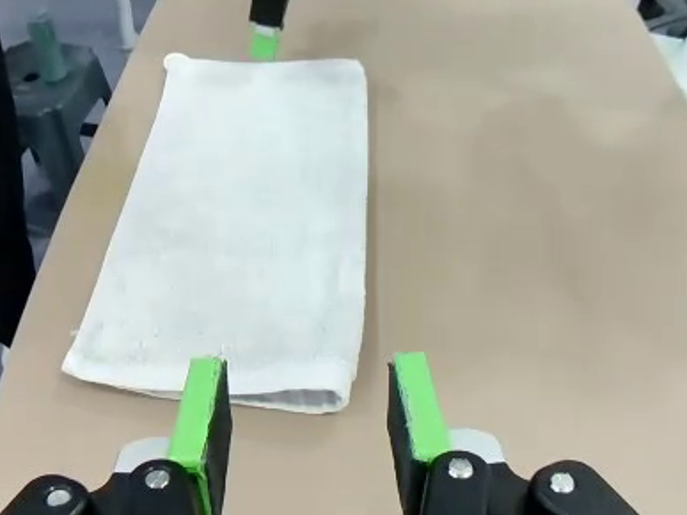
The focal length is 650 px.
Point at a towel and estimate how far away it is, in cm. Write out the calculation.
Position in the image: (233, 263)
Edges: (121, 213), (364, 241)
Size in pixels = √((364 − 121)² + (241 − 213)²) = 245 px
True size ≈ 18.9 cm
Depth = focal length × true size ÷ size in pixels = 650 × 18.9 ÷ 245 = 50.1 cm
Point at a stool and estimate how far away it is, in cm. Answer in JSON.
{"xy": [52, 112], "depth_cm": 126.9}
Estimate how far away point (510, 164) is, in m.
0.540
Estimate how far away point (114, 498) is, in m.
0.103
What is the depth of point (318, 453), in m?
0.371
